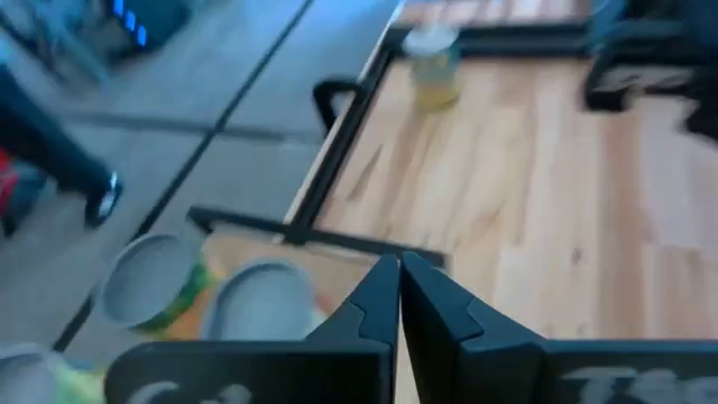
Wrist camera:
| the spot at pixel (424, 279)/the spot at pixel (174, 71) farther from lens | the spot at pixel (174, 71) |
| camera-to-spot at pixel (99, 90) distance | 2.58 m |
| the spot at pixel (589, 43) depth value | 0.51 m |
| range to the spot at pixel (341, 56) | 2.08 m |
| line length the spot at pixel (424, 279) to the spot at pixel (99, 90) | 3.25 m |
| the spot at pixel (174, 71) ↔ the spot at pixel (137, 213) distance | 1.25 m |
